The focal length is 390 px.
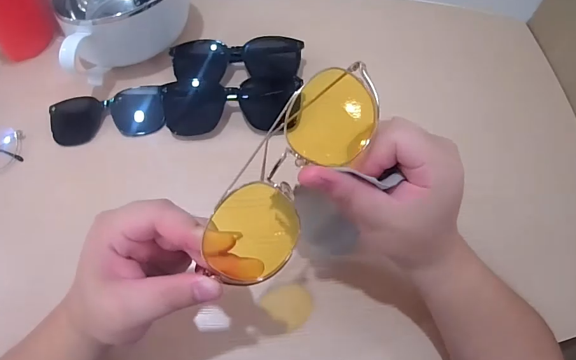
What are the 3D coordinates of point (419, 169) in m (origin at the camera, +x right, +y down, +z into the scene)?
(0.075, -0.008, 0.215)

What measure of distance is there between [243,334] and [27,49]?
46.2 centimetres

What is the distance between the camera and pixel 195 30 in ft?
1.495

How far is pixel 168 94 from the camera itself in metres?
0.406

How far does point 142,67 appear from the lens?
43.5 cm

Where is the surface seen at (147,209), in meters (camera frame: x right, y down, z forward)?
(-0.076, 0.015, 0.205)

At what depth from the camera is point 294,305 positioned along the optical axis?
13.02 inches

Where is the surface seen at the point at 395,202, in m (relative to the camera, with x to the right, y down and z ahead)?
(0.063, 0.012, 0.223)

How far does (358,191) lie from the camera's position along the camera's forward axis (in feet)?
0.719

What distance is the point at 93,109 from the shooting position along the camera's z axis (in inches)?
15.29

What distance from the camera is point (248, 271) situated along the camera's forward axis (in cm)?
21.4

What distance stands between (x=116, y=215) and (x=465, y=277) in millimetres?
237

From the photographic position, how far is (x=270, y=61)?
0.421m

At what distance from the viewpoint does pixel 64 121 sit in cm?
38.2
